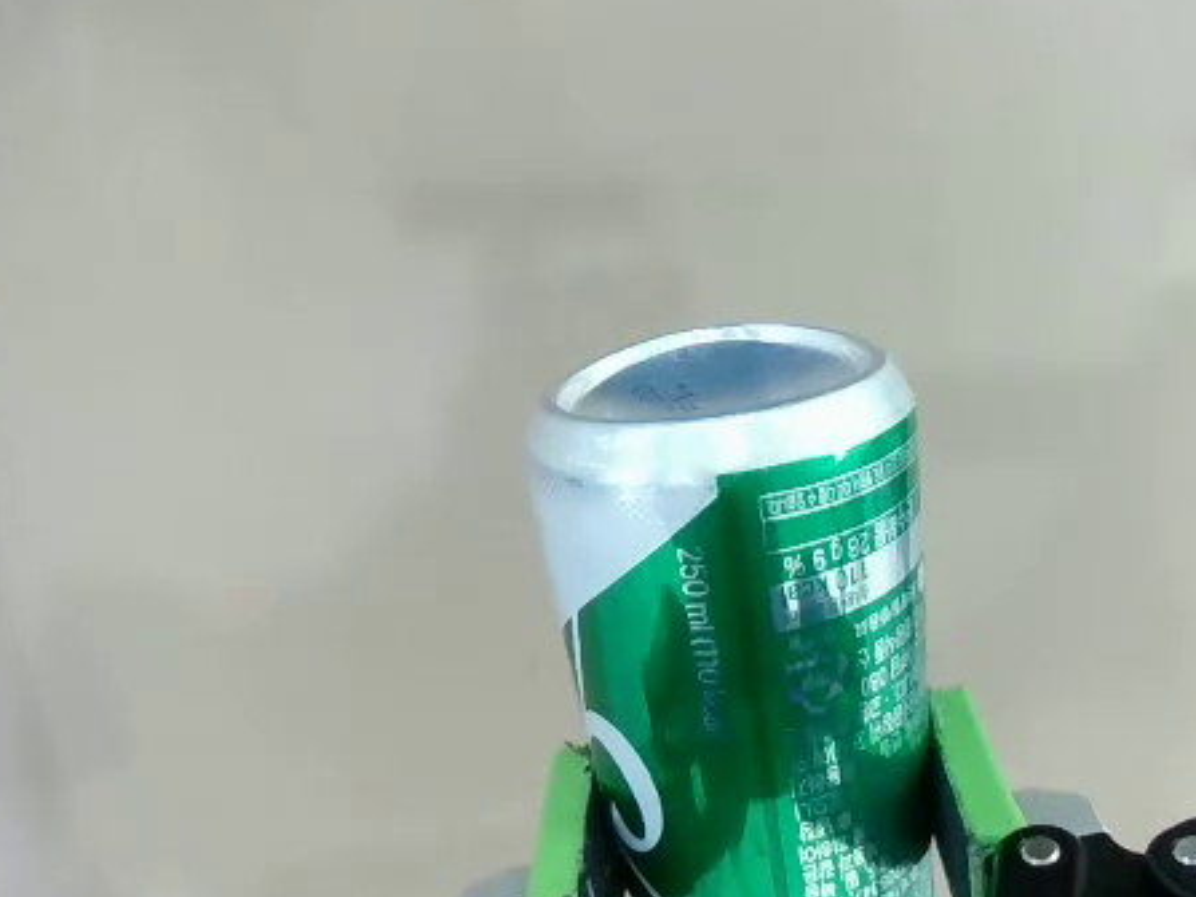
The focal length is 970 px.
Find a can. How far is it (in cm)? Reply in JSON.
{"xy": [726, 472], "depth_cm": 10.4}
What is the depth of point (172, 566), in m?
0.289
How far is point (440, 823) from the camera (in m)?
0.337
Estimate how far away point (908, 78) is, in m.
0.349
